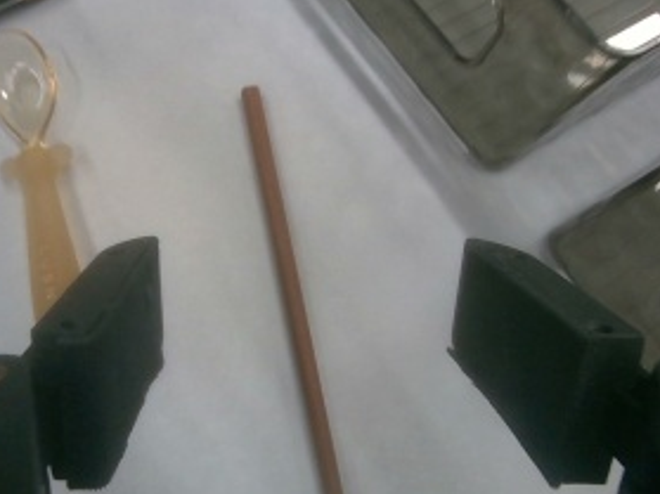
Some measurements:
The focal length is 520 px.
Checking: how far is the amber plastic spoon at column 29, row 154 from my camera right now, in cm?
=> Depth: 17.9 centimeters.
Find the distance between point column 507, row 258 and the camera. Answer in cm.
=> I'd say 9.5 centimeters.
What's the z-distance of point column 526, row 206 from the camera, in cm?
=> About 22.3 centimeters.
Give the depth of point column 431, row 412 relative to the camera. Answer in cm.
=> 19.0 centimeters or so.
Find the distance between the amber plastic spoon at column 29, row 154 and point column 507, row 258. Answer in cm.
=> Approximately 16.9 centimeters.
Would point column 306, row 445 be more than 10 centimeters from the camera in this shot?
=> yes
